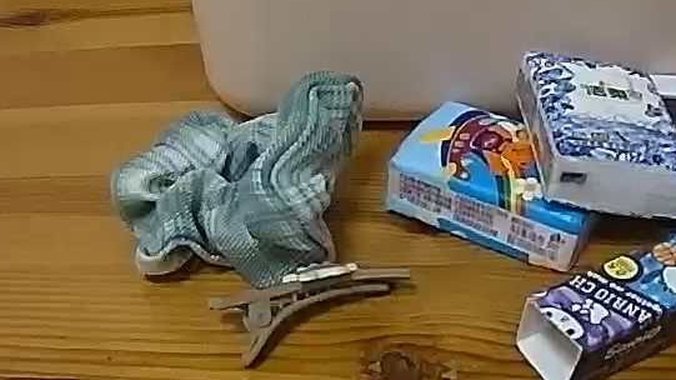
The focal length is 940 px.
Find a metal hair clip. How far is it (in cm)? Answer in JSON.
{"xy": [308, 298], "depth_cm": 26.9}
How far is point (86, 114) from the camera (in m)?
0.365
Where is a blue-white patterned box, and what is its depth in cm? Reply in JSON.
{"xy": [607, 135], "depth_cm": 27.0}
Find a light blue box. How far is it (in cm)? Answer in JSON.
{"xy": [482, 191], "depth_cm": 28.6}
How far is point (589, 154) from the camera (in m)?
0.263
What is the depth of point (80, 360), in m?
0.268
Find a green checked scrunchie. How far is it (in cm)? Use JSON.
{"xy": [245, 179], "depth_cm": 26.7}
